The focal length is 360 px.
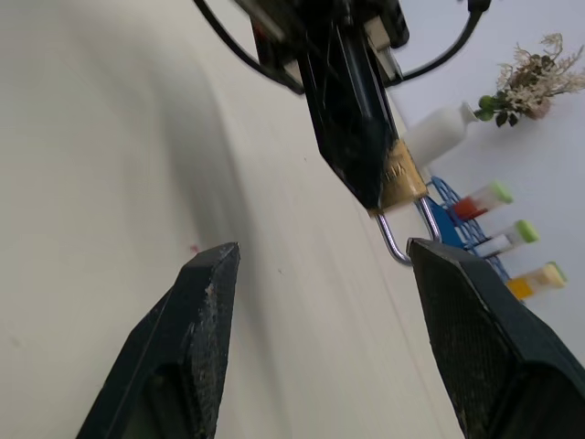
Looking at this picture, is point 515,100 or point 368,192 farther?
point 515,100

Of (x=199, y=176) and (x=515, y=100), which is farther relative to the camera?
(x=515, y=100)

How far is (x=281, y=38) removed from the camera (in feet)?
0.49

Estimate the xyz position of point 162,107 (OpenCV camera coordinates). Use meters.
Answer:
(-0.091, -0.080, 0.258)

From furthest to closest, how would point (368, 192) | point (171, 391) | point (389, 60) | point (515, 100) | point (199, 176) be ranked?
point (515, 100) > point (199, 176) > point (389, 60) > point (368, 192) > point (171, 391)

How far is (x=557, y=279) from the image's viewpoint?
0.50m

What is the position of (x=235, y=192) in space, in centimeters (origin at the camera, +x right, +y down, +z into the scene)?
(-4.0, -2.0, 27.3)

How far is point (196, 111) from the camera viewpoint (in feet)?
0.94

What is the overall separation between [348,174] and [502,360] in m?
0.08

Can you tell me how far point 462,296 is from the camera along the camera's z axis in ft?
0.24

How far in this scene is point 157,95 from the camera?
261 millimetres

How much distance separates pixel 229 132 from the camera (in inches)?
12.11

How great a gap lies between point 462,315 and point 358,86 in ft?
0.28

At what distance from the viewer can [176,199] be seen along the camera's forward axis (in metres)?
0.22

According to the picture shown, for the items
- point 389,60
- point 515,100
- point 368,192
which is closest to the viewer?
point 368,192

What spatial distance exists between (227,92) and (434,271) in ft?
0.95

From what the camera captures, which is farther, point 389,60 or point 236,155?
point 236,155

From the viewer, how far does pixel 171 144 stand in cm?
24.6

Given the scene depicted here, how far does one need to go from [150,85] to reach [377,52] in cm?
17.8

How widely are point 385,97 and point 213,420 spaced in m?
0.11

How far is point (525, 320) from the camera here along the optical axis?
0.205 ft

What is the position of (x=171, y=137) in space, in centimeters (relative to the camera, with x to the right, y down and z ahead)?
(-8.1, -5.6, 25.0)
